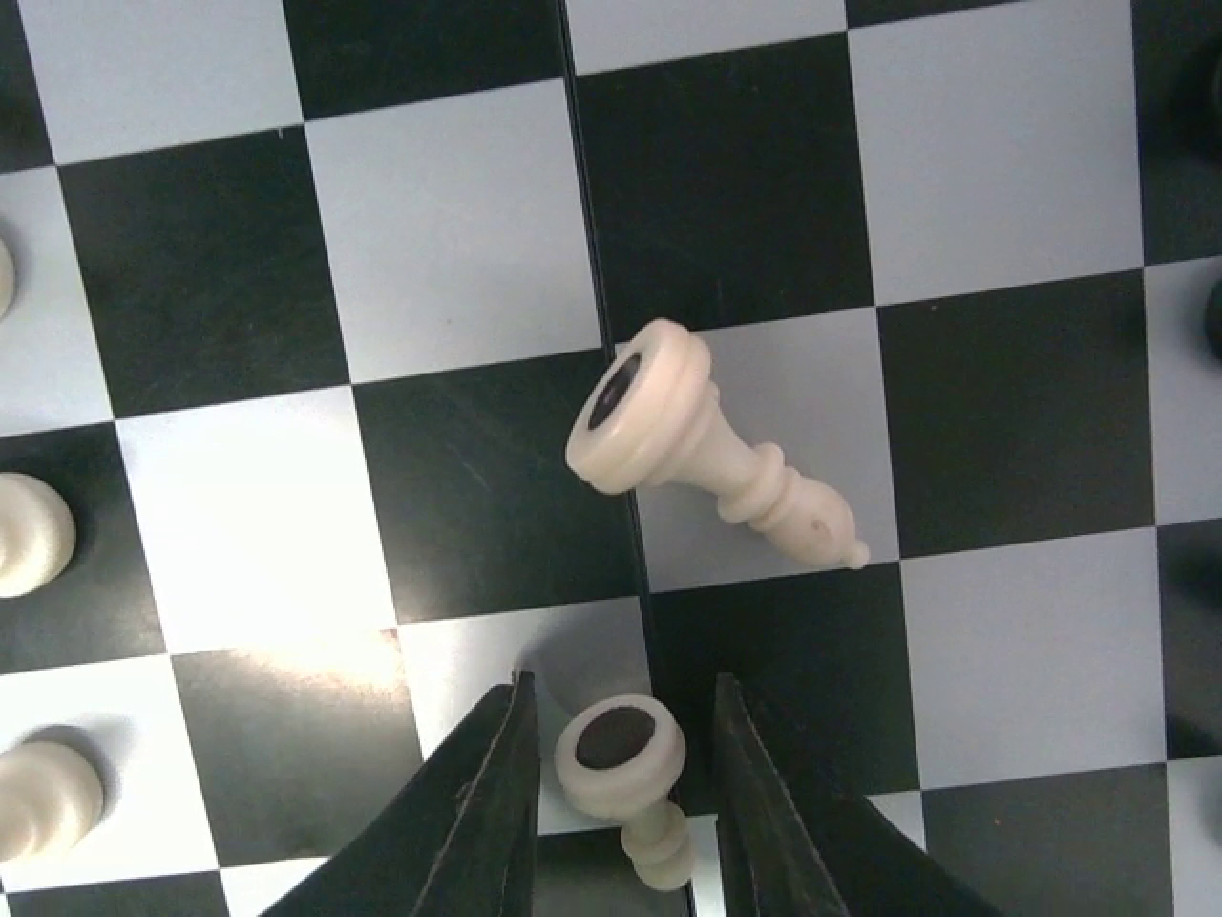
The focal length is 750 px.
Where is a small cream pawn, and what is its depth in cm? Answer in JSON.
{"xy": [35, 516], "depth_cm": 9.1}
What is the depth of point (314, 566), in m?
0.096
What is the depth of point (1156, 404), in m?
0.089
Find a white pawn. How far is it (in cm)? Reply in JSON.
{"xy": [652, 425], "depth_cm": 7.4}
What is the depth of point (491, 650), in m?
0.096
